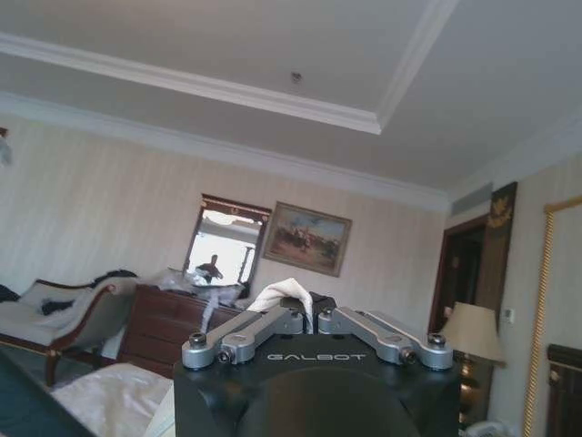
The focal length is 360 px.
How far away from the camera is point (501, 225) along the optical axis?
8.530ft

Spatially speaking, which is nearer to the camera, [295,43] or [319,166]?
[295,43]

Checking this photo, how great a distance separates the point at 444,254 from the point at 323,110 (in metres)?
1.905

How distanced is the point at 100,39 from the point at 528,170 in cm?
328.7

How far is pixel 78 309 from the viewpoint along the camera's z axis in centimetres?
288.9

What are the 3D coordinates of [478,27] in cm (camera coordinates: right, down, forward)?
(89.9, -90.3, 164.5)

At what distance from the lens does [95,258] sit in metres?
3.699

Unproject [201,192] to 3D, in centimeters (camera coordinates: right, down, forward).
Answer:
(-90.9, -30.5, 382.5)

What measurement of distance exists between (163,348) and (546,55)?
3289 millimetres

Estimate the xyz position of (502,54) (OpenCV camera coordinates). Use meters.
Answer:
(1.083, -0.836, 1.765)

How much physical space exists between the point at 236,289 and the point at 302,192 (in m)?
1.259

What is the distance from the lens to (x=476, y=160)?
2912 millimetres

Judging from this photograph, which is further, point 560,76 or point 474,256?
point 474,256

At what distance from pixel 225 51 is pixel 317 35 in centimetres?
71.1

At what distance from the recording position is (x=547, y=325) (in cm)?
192.5

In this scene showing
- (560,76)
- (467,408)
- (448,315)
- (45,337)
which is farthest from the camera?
(448,315)

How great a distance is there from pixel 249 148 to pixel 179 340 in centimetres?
204.4

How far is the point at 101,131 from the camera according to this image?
13.045ft

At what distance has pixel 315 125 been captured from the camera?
2998 mm

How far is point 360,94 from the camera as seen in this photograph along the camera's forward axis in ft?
8.548

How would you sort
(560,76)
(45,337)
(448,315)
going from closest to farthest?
(560,76) → (45,337) → (448,315)

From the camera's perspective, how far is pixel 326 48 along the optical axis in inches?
87.07
